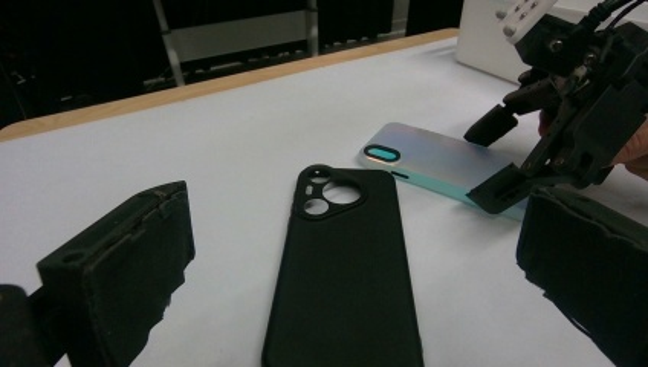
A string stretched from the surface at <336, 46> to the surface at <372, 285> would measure 2558 mm.
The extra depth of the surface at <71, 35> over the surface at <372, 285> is 1256 mm.
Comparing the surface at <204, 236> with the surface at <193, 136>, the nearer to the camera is the surface at <204, 236>.
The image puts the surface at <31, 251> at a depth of 219 mm.
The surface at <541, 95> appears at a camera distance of 246 mm.
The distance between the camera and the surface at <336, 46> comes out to 2499 mm.
